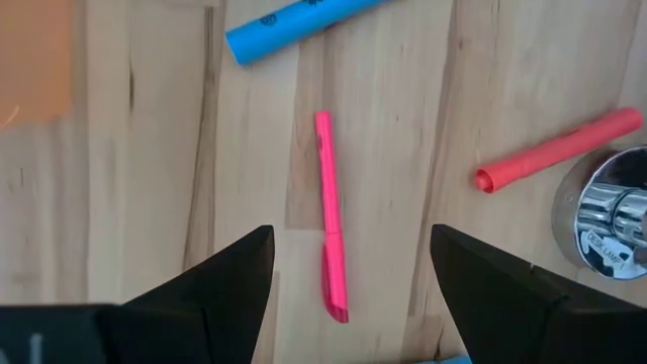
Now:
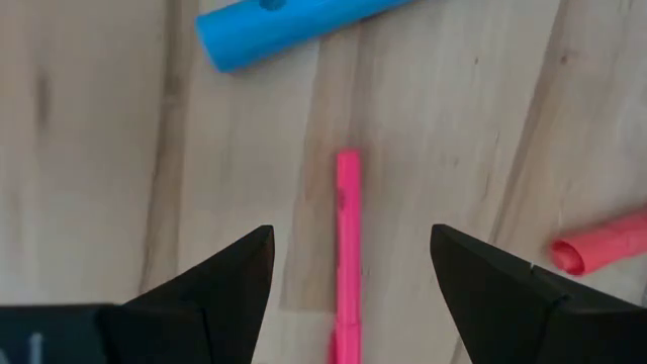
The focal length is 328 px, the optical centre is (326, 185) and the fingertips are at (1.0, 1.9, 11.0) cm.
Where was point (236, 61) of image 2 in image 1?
[250, 58]
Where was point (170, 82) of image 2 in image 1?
[207, 74]
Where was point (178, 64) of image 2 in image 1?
[212, 63]
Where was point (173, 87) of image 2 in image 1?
[209, 77]
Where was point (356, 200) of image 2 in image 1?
[330, 145]
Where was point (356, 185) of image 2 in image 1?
[329, 135]
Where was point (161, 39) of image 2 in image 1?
[202, 47]
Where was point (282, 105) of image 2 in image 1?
[278, 86]
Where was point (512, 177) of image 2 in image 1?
[438, 127]
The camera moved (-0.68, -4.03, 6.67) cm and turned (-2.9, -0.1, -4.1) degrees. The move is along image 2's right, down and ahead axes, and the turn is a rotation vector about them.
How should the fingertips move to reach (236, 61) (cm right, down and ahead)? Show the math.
In image 1: (250, 58)
Lens distortion: small
Without the rotation = (250, 58) rotated by (2.9, 0.1, 4.1) degrees = (259, 33)
Disparity in y = 33 − 61 = -28 px
Pixels from centre = 33 − 185 = -152 px
Depth = (focal length × move down − pixels from centre × move ahead) ÷ disparity = (328 × (-4.03) − (-152) × 6.67) ÷ (-28) = (-1321.84 − (-1013.84)) ÷ (-28) = -308 ÷ (-28) = 11.0 cm
Right of the camera = (x − centre x) × depth ÷ focal length = (236 − 326) × 11.0 ÷ 328 = -3.0 cm
Down from the camera = (y − centre y) × depth ÷ focal length = (61 − 185) × 11.0 ÷ 328 = -4.2 cm
From the fingertips = (right, down, depth) − fingertips = (-3.0, -4.2, 11.0) − (1.0, 1.9, 11.0) = (-4.0, -6.1, 0.0) cm
Would the fingertips close on that exact spot? no
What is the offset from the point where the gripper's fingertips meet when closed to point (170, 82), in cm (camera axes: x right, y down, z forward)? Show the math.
In image 1: (207, 74)
Lens distortion: small
Without the rotation = (207, 74) rotated by (2.9, 0.1, 4.1) degrees = (214, 47)
Disparity in x = 214 − 170 = 44 px
Pixels from centre = 214 − 326 = -112 px
Depth = (focal length × move right − pixels from centre × move ahead) ÷ disparity = (328 × (-0.68) − (-112) × 6.67) ÷ 44 = (-223.04 − (-747.04)) ÷ 44 = 524 ÷ 44 = 11.9 cm
Right of the camera = (x − centre x) × depth ÷ focal length = (170 − 326) × 11.9 ÷ 328 = -5.7 cm
Down from the camera = (y − centre y) × depth ÷ focal length = (82 − 185) × 11.9 ÷ 328 = -3.7 cm
From the fingertips = (right, down, depth) − fingertips = (-5.7, -3.7, 11.9) − (1.0, 1.9, 11.0) = (-6.7, -5.6, 0.9) cm
Would the fingertips close on that exact spot? no
